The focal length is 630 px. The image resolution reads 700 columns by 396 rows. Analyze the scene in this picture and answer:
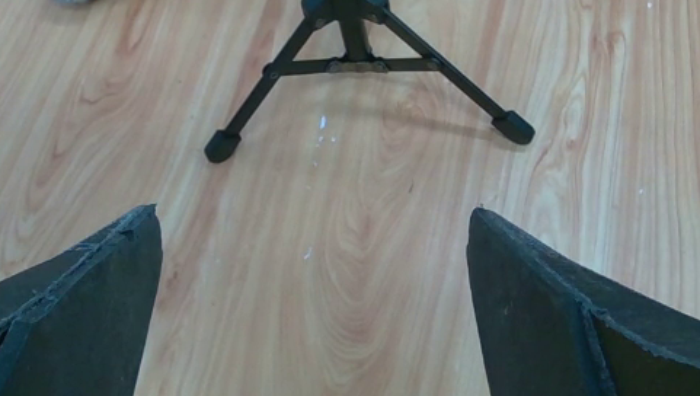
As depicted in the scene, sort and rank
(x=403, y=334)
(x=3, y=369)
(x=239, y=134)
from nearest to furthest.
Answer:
(x=3, y=369)
(x=403, y=334)
(x=239, y=134)

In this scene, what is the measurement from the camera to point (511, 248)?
121 millimetres

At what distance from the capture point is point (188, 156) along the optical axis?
14.56 inches

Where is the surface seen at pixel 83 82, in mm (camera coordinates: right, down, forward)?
(-176, -77, 403)

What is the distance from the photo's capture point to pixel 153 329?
1.091 feet

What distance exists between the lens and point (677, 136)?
333 millimetres

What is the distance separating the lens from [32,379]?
3.17 inches

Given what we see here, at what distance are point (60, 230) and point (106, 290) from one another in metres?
0.286

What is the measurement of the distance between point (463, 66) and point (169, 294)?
0.210 m

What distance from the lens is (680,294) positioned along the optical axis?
0.304 metres

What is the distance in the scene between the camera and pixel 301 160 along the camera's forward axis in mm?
358

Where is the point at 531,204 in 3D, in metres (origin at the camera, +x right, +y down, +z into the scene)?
(0.093, 0.003, 0.330)

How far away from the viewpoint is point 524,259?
11.4cm

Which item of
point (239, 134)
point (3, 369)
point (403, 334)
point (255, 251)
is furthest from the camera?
point (239, 134)

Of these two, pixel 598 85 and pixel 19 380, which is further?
pixel 598 85

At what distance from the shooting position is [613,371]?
83 millimetres

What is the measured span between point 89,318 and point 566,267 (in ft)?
0.263

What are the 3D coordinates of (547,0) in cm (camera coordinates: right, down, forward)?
(11.9, -11.9, 37.5)

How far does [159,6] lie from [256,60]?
90 millimetres

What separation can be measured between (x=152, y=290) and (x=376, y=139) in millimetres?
230

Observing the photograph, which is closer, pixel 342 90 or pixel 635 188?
pixel 635 188

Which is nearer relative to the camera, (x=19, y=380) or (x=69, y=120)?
(x=19, y=380)

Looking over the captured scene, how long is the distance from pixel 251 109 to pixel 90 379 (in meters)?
0.252
